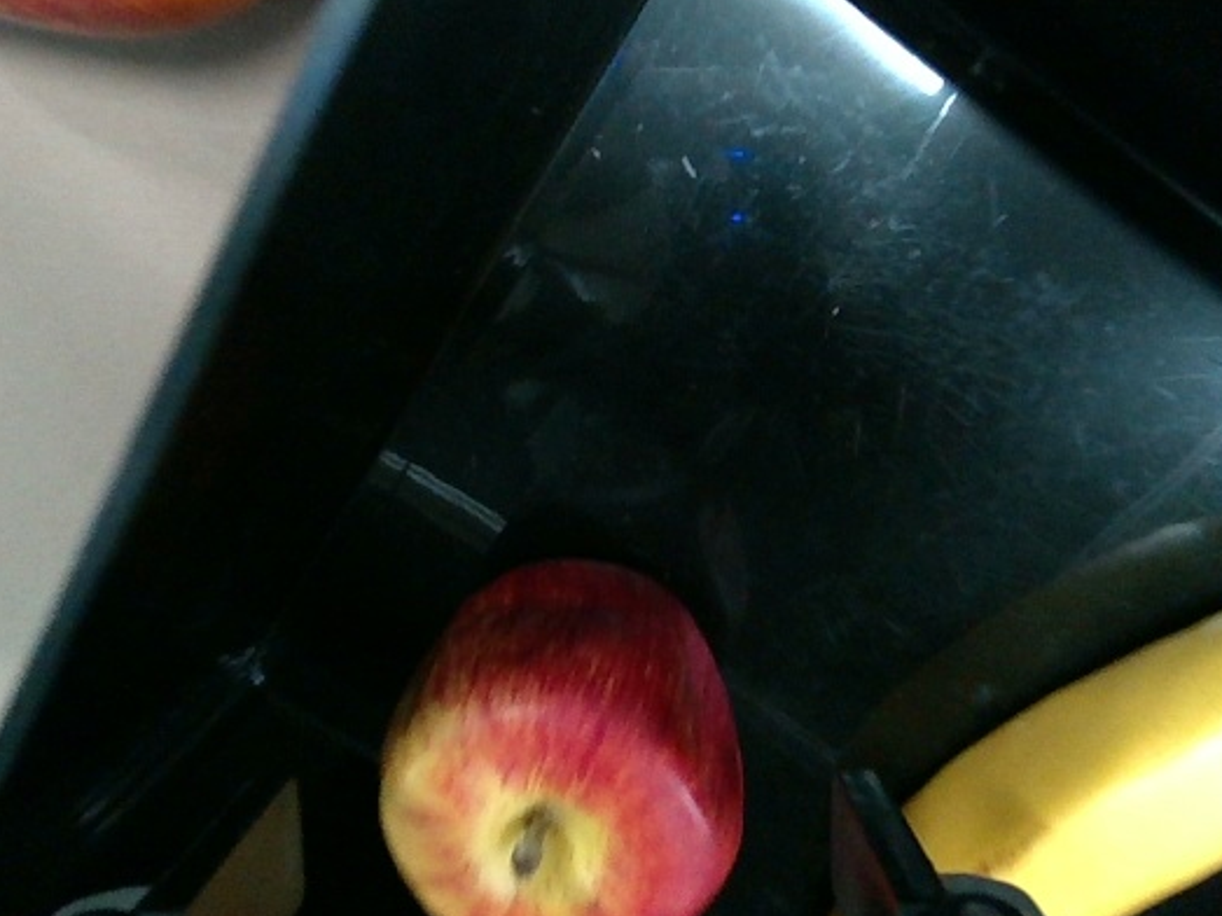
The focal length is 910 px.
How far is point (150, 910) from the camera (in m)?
0.11
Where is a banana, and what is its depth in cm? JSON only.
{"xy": [1216, 744], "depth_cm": 16.8}
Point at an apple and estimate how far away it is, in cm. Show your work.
Location: (561, 797)
Endpoints: (384, 762), (739, 762)
Size in pixels = 739 - 384 = 355 px
True size ≈ 6.6 cm
Distance from the camera = focal length × true size / size in pixels = 910 × 6.6 / 355 = 16.9 cm
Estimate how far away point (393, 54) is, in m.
0.10
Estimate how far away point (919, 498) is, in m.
0.20
